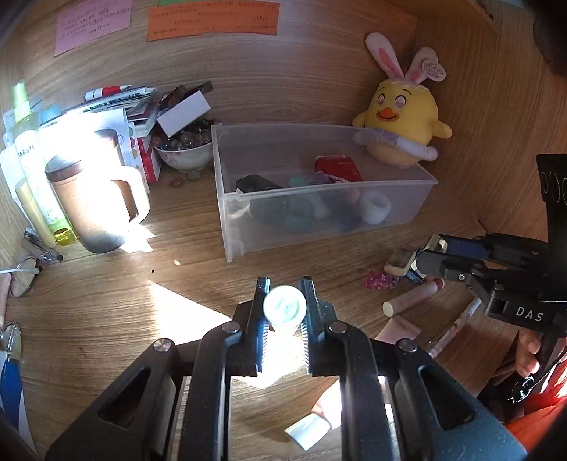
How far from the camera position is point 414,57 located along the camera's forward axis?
0.990 ft

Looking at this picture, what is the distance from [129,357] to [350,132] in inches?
15.83

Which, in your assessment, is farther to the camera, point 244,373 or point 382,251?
point 382,251

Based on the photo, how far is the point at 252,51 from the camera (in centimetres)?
28.1

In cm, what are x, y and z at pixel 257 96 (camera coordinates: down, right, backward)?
(-23.3, -4.5, -34.4)

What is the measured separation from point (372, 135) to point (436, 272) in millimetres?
277

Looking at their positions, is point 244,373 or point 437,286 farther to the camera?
point 437,286

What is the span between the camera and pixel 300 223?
213 mm

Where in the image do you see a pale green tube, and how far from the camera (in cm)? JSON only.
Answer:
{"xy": [284, 308], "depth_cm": 9.2}

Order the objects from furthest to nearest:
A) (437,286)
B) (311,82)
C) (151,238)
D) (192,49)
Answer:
(311,82) > (192,49) > (151,238) > (437,286)

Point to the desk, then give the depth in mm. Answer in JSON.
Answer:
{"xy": [101, 313], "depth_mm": 151}

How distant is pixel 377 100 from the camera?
1.165ft

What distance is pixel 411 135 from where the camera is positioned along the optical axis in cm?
31.9

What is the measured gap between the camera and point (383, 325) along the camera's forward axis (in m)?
0.178

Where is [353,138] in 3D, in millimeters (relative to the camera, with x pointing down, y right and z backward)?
(-150, 114, -337)

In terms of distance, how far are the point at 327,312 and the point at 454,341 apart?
18.7 centimetres

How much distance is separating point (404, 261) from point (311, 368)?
18.2cm

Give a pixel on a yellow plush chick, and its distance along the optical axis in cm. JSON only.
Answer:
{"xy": [402, 127], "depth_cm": 32.2}

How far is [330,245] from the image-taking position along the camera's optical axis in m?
0.242

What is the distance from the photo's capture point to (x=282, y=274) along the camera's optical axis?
21.1 centimetres
